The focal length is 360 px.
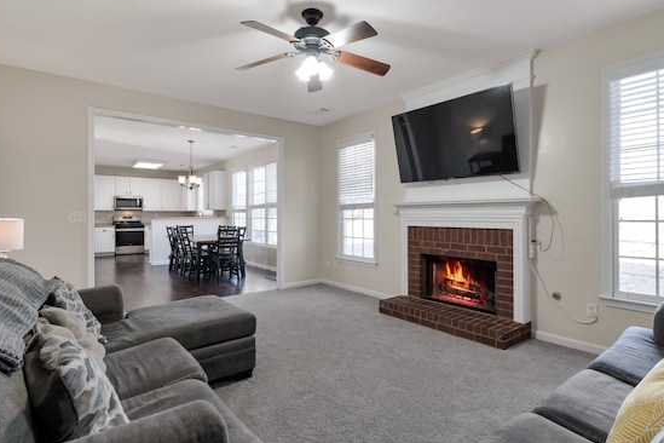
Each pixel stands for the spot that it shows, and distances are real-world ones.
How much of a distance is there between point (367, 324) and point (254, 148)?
5.52m

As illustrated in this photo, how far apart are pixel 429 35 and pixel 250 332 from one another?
2839 millimetres

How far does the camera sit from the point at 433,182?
14.1 feet

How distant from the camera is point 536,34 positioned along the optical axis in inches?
119

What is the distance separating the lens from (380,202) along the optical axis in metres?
5.05

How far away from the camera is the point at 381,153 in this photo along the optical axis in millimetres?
4992

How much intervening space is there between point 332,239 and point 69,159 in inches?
143

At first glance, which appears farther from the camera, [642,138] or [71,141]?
[71,141]

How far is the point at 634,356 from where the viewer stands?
1803 mm

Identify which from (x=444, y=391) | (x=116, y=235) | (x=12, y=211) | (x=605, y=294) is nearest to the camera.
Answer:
(x=444, y=391)

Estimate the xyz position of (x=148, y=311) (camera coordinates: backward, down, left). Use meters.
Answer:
(-2.68, 0.67, 1.38)

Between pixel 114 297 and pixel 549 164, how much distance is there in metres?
3.85

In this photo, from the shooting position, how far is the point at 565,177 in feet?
10.5

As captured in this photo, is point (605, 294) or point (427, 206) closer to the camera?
point (605, 294)

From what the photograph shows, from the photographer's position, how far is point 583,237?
3.10 metres

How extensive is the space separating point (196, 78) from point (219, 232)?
349 centimetres

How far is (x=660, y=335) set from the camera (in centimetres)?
196

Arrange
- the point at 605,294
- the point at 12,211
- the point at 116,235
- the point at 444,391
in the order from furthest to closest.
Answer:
1. the point at 116,235
2. the point at 12,211
3. the point at 605,294
4. the point at 444,391

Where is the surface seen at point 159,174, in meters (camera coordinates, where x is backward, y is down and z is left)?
(-11.39, -1.49, 5.52)

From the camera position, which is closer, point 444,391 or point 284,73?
point 444,391

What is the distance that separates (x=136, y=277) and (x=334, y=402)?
6.02m

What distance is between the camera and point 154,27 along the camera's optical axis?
2908 mm

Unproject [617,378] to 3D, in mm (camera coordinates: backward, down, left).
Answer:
(-1644, 727, -1327)
